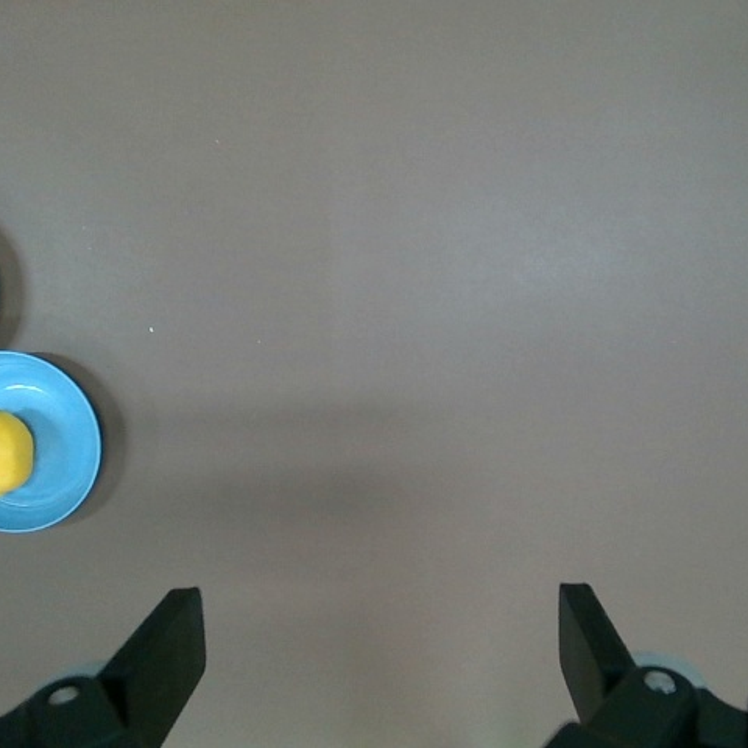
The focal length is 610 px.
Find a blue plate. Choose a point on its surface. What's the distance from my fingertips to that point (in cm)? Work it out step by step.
Where the fingertips would meet: at (381, 595), depth ≈ 16.4 cm
Blue plate: at (24, 385), depth ≈ 65.2 cm
Forward = object depth − fingertip depth = 65.2 − 16.4 = 48.8 cm
Right of the fingertips ≈ -42.3 cm
Down from the fingertips ≈ -5.0 cm
Total distance = √(forward² + right² + down²) = √(48.8² + (-42.3)² + (-5.0)²) = 64.8 cm
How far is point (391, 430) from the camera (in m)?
0.653
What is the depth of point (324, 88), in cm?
61.3
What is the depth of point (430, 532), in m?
0.665
